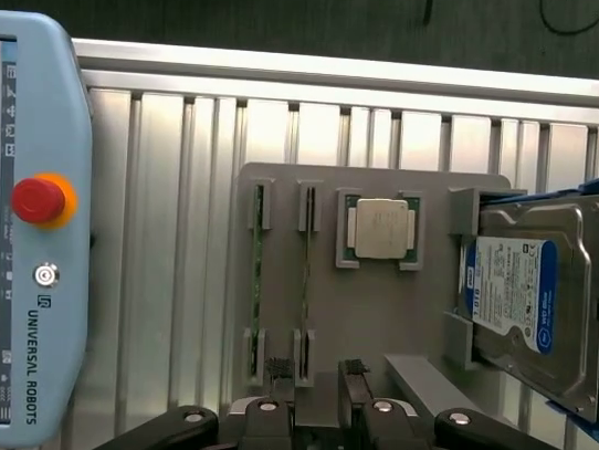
Q: camera-to-pale-blue teach pendant at (12, 231) minus camera-to-blue label at (525, 307)?
[A] 2.9cm [B] 1.7cm [C] 1.0cm [D] 5.0cm
A: D
Q: The flat grey plastic holder tray at (392, 324) — depth?
[A] 33.1cm [B] 16.7cm
A: A
Q: Please tell me the depth of the ram at (306, 282) as seen from the camera.
[A] 32.4cm [B] 14.9cm [C] 10.2cm [D] 22.0cm
A: A
Q: From the camera, how far is the small square silver processor chip at (380, 228)?
[A] 55.4cm [B] 18.1cm [C] 31.7cm [D] 96.9cm
A: C
Q: Compute the depth of the spot at (247, 173) in camera coordinates.
[A] 17.5cm [B] 61.7cm [C] 115.8cm [D] 32.9cm
A: D
Q: Along the camera's depth axis, how much farther is the spot at (596, 38) than the spot at (94, 379)?
[A] 374.8cm [B] 93.3cm [C] 187.0cm [D] 46.5cm
A: B
Q: Does the spot at (380, 439) or the spot at (385, 309) sit farther from the camera?
[A] the spot at (385, 309) [B] the spot at (380, 439)
A: A
